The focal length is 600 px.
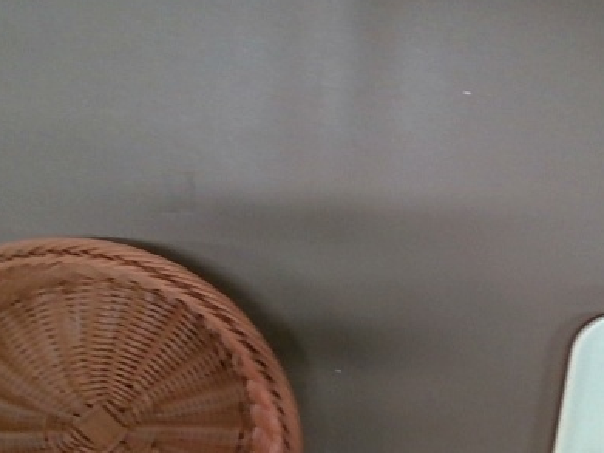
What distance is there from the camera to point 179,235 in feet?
1.454

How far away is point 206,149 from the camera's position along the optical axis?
0.435 metres

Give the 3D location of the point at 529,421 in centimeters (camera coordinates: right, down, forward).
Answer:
(17.8, 15.2, 45.1)

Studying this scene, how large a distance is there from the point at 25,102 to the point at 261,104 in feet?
0.545

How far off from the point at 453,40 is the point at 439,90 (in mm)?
34

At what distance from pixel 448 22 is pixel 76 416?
39.3cm

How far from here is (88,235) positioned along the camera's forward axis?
44.6 cm

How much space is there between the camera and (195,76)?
429mm

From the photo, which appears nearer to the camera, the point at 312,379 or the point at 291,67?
the point at 291,67

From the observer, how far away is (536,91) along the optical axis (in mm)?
420

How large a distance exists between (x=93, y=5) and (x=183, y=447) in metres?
0.323

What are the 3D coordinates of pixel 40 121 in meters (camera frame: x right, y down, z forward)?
(-0.184, -0.073, 0.437)

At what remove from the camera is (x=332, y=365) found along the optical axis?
45.1cm

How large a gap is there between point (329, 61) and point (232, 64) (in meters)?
0.068

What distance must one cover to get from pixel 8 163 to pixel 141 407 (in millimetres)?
201

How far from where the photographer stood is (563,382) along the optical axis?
446mm

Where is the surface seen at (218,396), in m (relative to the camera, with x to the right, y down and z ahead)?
(-0.062, 0.127, 0.444)

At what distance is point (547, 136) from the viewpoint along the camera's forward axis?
1.390 ft

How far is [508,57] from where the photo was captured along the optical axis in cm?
41.8
